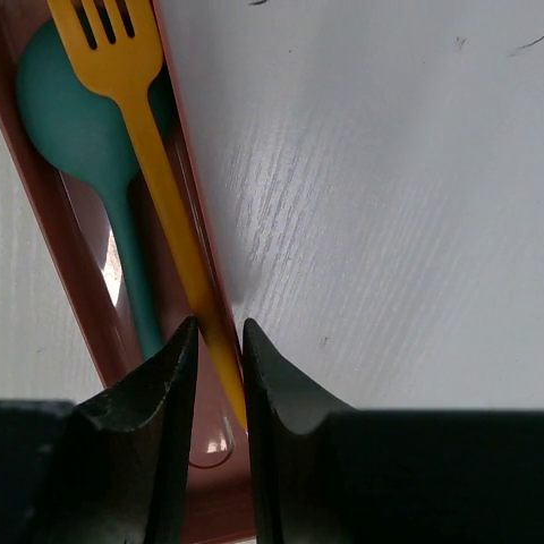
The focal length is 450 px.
Prompt: Would the teal spoon at column 75, row 127 be close enough for the gripper fingertips to reach if they can move at most 10 centimetres in a straight line? Reply YES or NO.
Response: YES

Prompt: Does the gripper move toward the fork at column 118, row 68 when it travels right? Reply YES or NO.
Response: NO

